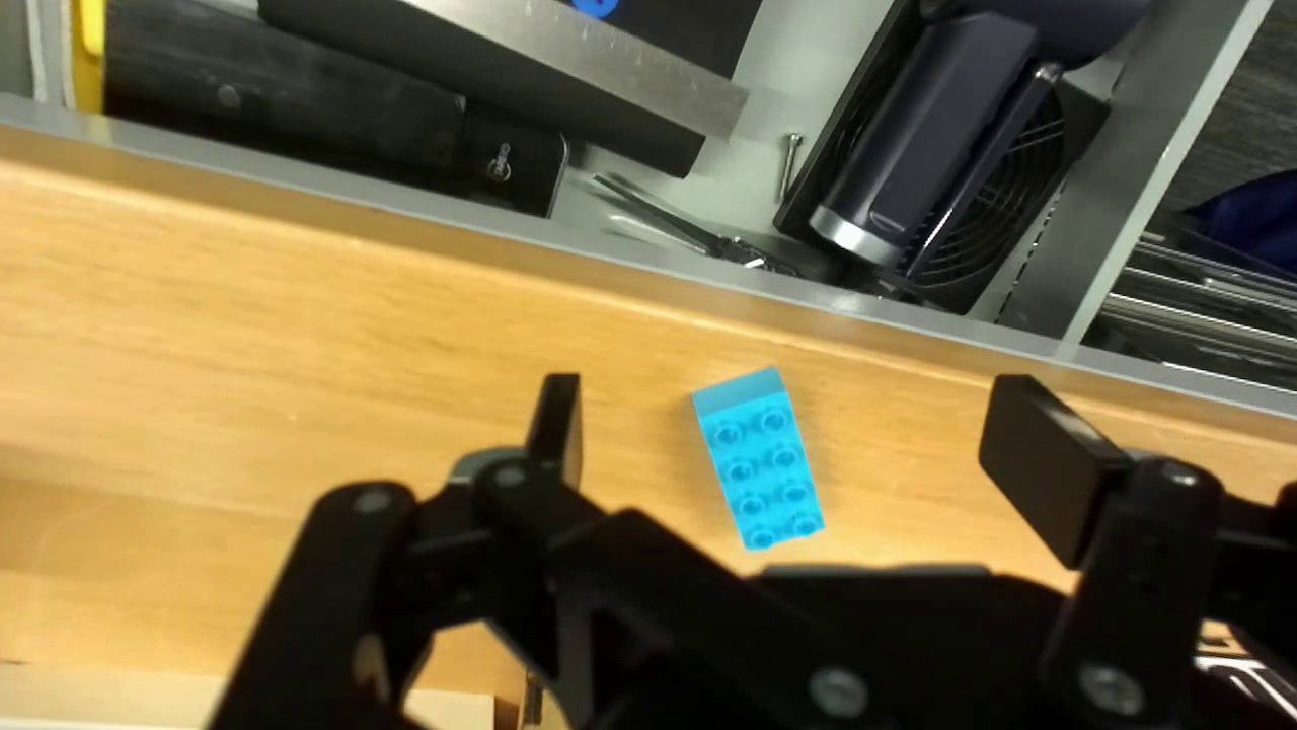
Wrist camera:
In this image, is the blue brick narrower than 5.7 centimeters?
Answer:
Yep
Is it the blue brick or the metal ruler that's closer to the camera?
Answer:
The blue brick
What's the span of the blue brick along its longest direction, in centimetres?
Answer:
About 6.8 centimeters
